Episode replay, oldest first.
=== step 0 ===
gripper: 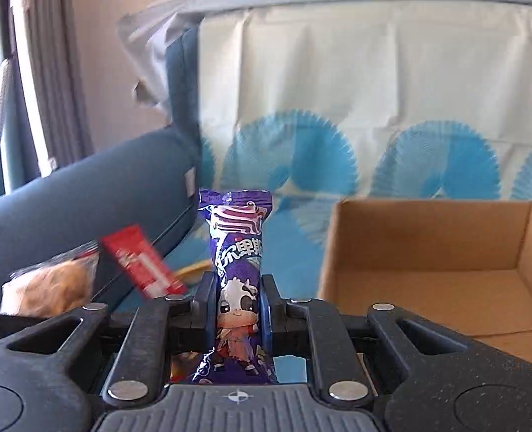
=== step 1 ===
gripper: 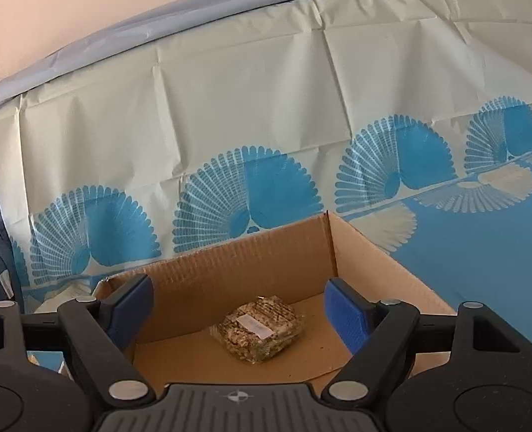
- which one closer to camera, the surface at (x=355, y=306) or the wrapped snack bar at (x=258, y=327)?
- The surface at (x=355, y=306) sits closer.
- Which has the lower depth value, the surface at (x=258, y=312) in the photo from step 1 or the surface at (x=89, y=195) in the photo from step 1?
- The surface at (x=258, y=312) in the photo from step 1 is closest.
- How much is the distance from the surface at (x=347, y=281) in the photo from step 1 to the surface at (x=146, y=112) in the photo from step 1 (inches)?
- It's about 18.1 inches.
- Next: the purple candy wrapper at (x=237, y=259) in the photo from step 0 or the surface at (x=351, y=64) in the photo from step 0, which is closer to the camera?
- The purple candy wrapper at (x=237, y=259) in the photo from step 0, it seems.
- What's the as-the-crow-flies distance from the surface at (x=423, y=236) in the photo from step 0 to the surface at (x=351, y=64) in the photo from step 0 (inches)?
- It's about 14.9 inches.
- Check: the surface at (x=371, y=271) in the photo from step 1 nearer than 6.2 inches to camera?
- No.
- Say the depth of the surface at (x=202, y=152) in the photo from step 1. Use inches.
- Roughly 25.4 inches from the viewpoint.
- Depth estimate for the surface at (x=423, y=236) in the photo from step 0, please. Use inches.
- Maybe 17.9 inches.
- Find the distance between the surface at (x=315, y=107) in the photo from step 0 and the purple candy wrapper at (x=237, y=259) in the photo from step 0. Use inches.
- Just about 23.7 inches.
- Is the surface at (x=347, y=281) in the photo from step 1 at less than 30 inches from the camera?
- Yes.
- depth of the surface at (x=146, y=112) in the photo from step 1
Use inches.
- It's about 24.9 inches away.
